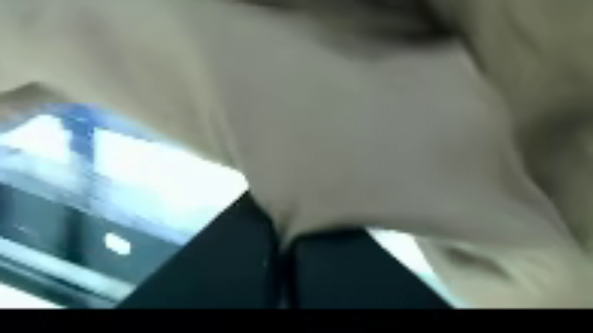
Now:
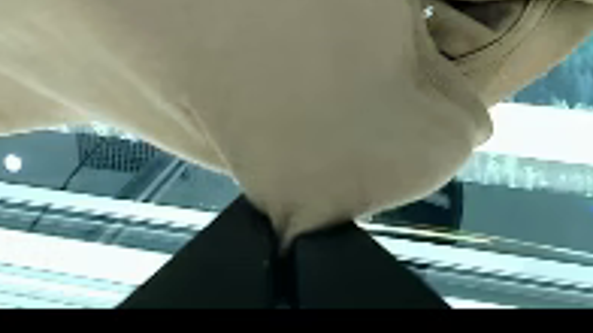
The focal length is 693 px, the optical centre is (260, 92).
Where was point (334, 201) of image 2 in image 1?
moved
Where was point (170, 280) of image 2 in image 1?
on the gripper
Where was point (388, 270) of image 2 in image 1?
on the gripper
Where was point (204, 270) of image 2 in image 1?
on the gripper
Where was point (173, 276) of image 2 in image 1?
on the gripper
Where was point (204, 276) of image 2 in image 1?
on the gripper
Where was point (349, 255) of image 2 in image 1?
on the gripper
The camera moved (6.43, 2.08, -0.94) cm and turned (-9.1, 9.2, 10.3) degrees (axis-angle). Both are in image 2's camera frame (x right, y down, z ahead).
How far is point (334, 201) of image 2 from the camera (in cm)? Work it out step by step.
In image 1: it moved, so can't triangulate
Estimated depth ≈ 14.1 cm
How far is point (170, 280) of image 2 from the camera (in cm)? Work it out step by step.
In image 1: it moves with the camera, so can't triangulate
Estimated depth ≈ 10.8 cm
